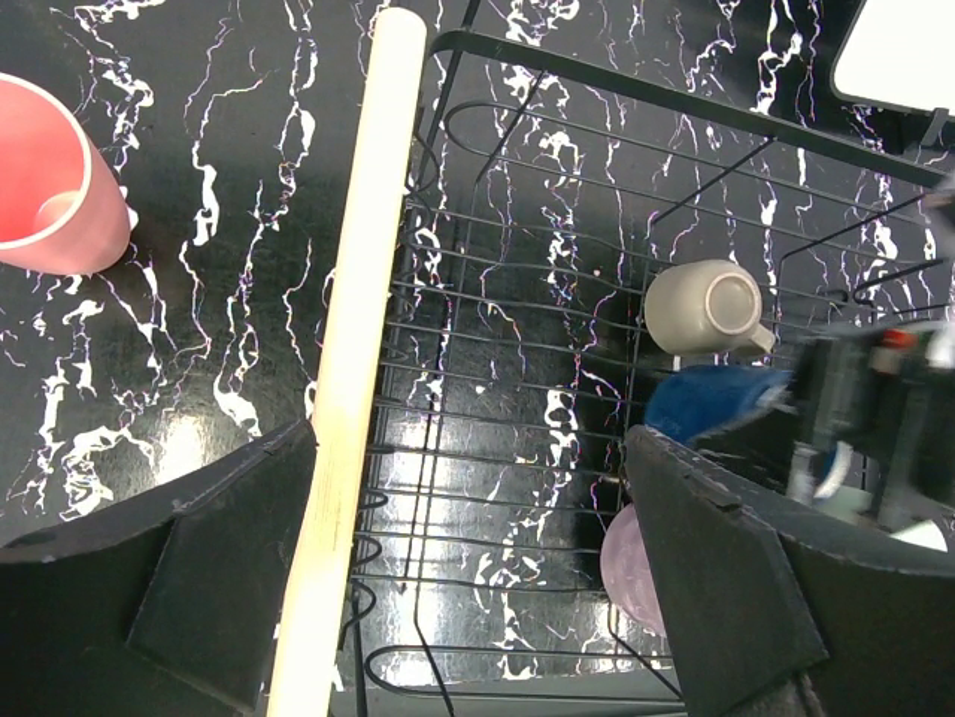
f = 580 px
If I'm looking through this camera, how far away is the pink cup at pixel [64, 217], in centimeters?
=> 25.5 cm.
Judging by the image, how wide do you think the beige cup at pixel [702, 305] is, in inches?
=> 2.9 in.
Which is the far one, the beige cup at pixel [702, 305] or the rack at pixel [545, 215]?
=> The rack.
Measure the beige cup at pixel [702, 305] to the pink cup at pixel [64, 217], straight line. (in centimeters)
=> 34.4 cm.
